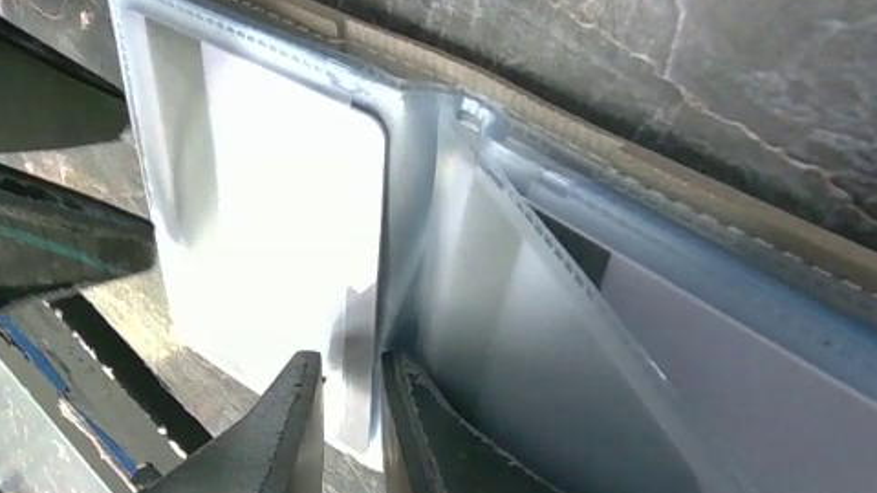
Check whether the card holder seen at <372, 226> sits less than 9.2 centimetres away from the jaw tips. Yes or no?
Yes.
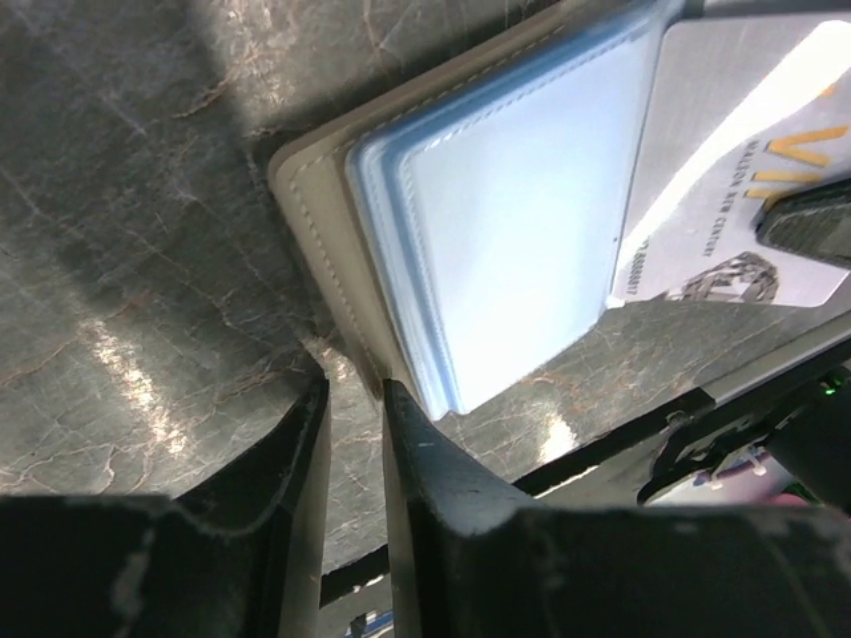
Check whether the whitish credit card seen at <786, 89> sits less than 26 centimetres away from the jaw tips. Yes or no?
Yes.
